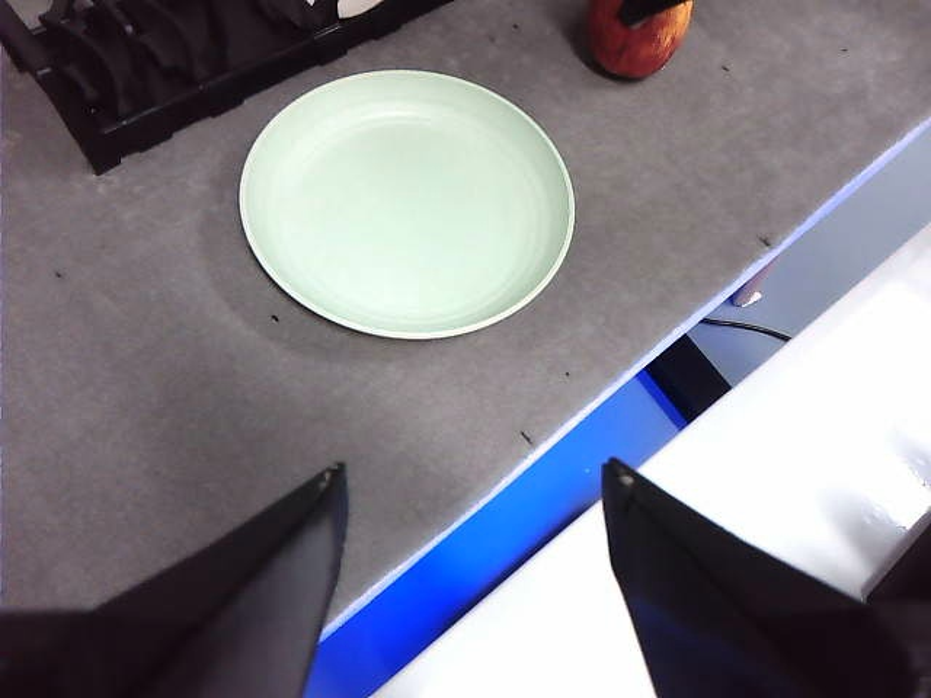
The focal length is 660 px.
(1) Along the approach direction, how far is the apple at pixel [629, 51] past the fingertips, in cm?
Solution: Close to 39.1 centimetres.
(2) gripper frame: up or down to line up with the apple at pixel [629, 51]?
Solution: Shift up.
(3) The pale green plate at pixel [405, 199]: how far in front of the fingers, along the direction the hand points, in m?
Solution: It's 0.312 metres.
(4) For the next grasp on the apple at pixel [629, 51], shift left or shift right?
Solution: It's right for the apple at pixel [629, 51].
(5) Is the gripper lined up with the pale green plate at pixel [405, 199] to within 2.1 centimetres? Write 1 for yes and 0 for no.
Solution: 0
